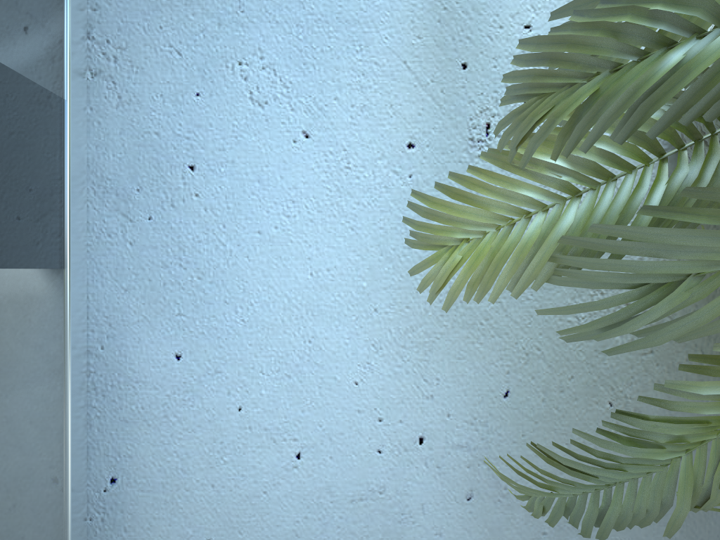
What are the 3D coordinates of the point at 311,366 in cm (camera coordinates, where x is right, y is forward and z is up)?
(-8, 98, -15)

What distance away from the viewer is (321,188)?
979mm

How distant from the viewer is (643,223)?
525 millimetres

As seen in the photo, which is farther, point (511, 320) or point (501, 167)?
point (511, 320)

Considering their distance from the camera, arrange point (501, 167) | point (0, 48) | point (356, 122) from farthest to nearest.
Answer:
point (356, 122) > point (0, 48) > point (501, 167)

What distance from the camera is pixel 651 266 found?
49cm

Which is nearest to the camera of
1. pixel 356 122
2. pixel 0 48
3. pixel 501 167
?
pixel 501 167

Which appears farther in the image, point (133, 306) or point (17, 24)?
point (133, 306)

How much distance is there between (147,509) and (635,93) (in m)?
0.92

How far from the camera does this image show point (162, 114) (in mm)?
979

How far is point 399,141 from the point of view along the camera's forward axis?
0.98 m

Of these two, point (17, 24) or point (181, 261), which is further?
point (181, 261)

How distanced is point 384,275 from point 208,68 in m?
0.43

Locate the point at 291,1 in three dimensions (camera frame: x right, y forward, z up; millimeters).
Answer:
(-108, 979, 421)

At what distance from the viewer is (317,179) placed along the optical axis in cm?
98

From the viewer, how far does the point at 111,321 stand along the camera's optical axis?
3.21ft

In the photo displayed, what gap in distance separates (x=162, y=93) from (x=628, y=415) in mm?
802

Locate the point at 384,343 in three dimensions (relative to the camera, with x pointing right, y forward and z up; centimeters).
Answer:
(4, 98, -12)

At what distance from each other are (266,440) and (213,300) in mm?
235

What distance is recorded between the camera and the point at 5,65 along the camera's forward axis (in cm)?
76

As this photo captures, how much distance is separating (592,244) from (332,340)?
0.53 meters

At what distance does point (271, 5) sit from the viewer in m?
0.98

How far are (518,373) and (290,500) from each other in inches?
16.2
